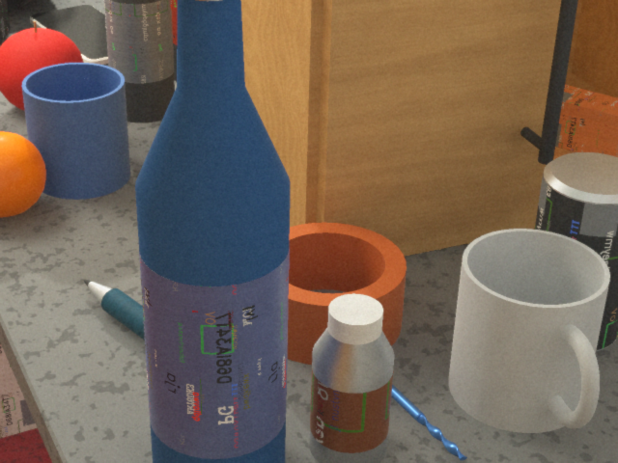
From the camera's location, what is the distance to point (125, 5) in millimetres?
972

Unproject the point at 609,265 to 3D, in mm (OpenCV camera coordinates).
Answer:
(191, 22, 701)

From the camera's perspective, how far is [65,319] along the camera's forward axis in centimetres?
76.0

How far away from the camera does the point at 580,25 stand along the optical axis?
3.589 feet

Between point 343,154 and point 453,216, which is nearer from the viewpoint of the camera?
point 343,154

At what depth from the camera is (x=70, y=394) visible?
691 millimetres

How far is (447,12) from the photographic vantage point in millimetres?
744

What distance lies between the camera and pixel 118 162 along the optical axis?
0.91 m

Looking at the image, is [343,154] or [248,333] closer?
[248,333]

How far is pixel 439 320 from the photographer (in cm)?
77.0

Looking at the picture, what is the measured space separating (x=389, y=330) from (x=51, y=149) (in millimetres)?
327

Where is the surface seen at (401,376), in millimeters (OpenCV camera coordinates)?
(60, 94, 715)

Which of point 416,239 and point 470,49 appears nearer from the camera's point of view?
point 470,49

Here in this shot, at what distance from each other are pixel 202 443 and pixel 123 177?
38.6 cm

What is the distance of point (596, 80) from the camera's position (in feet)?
3.56

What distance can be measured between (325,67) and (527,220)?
0.23 metres

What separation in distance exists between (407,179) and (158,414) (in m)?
0.29
